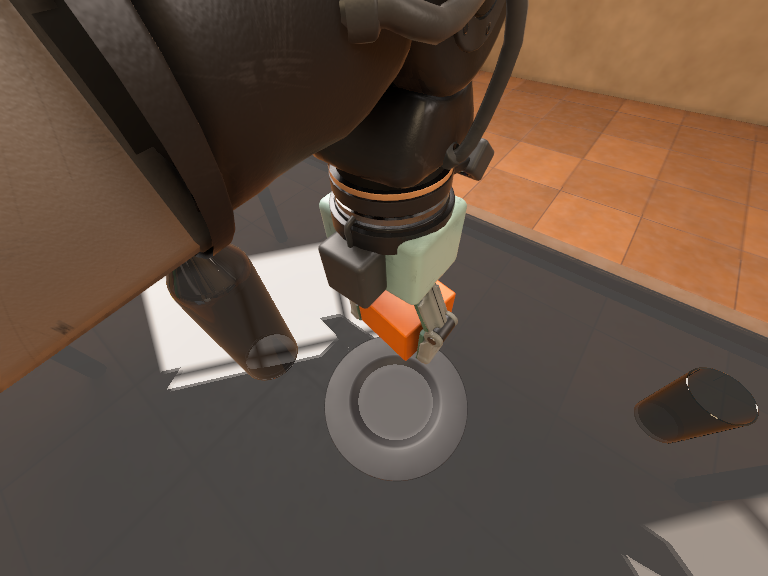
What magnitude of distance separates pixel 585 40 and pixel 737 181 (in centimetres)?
134.4

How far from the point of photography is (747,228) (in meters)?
1.300

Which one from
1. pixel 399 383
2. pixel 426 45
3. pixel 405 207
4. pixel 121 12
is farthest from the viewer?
pixel 399 383

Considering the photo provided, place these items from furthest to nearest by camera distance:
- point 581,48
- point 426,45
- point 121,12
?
point 581,48
point 426,45
point 121,12

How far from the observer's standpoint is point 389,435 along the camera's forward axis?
42.7cm

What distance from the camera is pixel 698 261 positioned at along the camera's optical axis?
3.934ft

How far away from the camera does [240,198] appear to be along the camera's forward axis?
64 millimetres

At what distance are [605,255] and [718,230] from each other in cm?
54.5

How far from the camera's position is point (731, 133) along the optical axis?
1787mm

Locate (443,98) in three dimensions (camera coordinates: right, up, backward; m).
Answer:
(0.022, 0.069, -0.110)

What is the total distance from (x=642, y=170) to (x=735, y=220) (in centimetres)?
45.3

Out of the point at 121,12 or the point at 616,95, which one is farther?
the point at 616,95

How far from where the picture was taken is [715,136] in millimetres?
1774

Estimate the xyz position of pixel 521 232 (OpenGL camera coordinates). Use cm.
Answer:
(31.0, 12.5, -68.4)

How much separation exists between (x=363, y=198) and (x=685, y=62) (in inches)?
112.67

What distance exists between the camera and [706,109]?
1.926 metres

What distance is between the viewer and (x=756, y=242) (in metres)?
1.249

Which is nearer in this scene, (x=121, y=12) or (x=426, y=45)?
(x=121, y=12)

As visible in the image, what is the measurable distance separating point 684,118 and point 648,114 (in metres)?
0.198

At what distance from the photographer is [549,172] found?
1.616 m

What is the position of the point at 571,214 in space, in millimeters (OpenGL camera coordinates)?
(865, 339, -1401)

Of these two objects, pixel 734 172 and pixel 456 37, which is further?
pixel 734 172

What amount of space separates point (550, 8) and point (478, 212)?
237.1 centimetres
